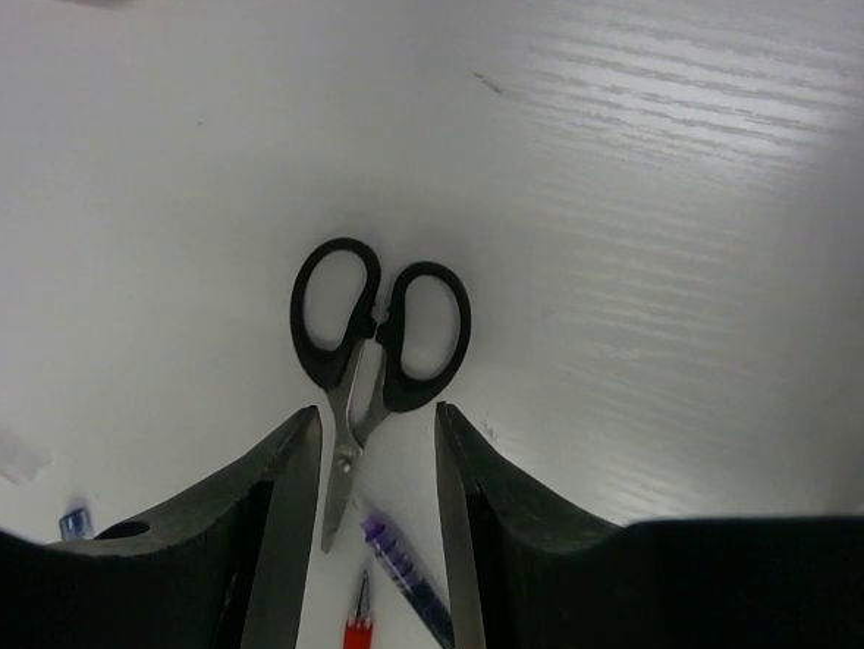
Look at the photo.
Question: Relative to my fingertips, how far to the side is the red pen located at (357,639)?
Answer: 1.0 centimetres left

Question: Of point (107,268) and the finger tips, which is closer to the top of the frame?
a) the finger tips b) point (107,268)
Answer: b) point (107,268)

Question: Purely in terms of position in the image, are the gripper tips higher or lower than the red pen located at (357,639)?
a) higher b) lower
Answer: a) higher

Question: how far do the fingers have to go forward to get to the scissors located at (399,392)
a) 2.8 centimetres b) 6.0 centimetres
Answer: a) 2.8 centimetres

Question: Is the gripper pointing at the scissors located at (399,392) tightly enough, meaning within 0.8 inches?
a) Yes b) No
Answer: b) No

